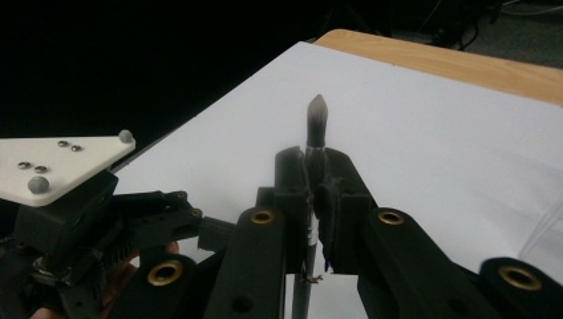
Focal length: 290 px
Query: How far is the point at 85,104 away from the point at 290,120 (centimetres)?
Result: 68.2 centimetres or so.
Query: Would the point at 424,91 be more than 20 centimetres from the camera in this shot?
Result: Yes.
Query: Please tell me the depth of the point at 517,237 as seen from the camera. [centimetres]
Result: Roughly 23.6 centimetres from the viewpoint.
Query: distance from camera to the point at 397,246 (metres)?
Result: 0.061 metres or so.
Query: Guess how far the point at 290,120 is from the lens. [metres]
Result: It's roughly 0.406 metres from the lens.
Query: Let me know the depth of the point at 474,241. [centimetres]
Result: Estimated at 24.2 centimetres.
